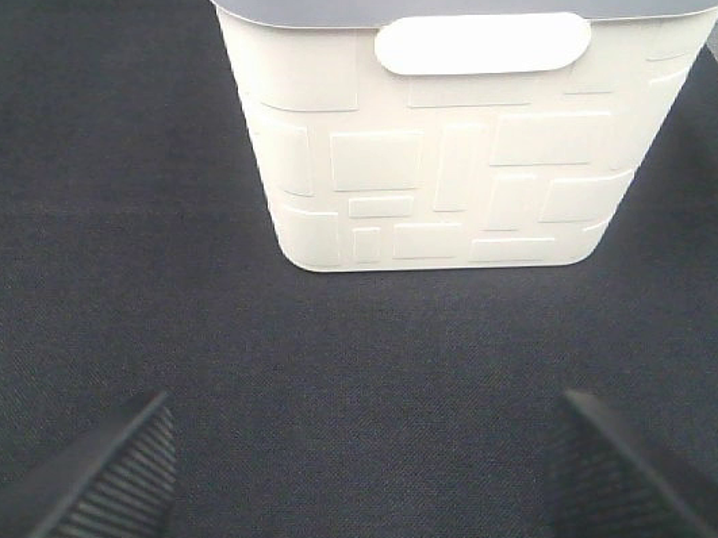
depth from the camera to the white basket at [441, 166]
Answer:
0.360 metres
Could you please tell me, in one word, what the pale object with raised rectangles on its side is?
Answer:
Bin
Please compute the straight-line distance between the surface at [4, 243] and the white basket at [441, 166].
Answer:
0.295 metres
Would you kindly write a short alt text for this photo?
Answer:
A robot gripper's view of a container on a dark fabric surface.
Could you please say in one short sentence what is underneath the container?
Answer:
A dark cloth-like surface is under the container.
